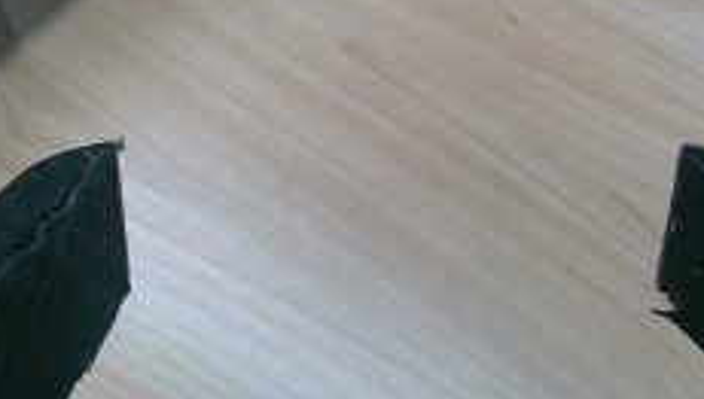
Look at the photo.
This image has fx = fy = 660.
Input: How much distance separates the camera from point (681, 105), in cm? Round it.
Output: 27
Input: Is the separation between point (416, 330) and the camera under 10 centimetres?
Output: no
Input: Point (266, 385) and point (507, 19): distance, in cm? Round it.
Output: 18
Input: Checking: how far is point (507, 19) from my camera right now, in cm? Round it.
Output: 28
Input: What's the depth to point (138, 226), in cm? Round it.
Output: 22
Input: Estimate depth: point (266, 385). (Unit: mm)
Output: 203
